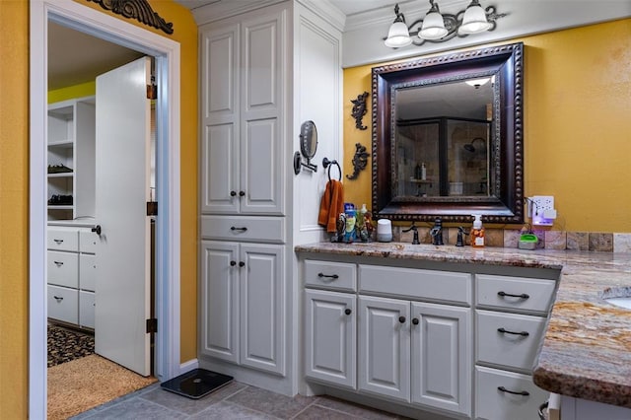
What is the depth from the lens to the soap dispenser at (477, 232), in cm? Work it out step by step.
Edges: (477, 214), (477, 247)
Real size across the line of sight ≈ 18.8 cm
Size in the image = 247 − 214 = 33 px
Focal length ≈ 420 px
Distance = focal length × real size / size in the image = 420 × 18.8 / 33 = 239.3 cm
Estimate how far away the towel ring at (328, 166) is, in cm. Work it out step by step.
Edges: (324, 157), (341, 181)
Real size across the line of sight ≈ 19.5 cm
Size in the image = √((341 − 324)² + (181 − 157)²) = 29 px
Distance = focal length × real size / size in the image = 420 × 19.5 / 29 = 282.4 cm
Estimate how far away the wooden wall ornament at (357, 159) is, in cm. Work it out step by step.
Edges: (361, 144), (350, 180)
Real size across the line of sight ≈ 25.6 cm
Size in the image = √((361 − 350)² + (180 − 144)²) = 38 px
Distance = focal length × real size / size in the image = 420 × 25.6 / 38 = 282.9 cm
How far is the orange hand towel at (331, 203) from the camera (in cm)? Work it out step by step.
Edges: (337, 180), (327, 232)
Real size across the line of sight ≈ 33.7 cm
Size in the image = √((337 − 327)² + (232 − 180)²) = 53 px
Distance = focal length × real size / size in the image = 420 × 33.7 / 53 = 267.1 cm
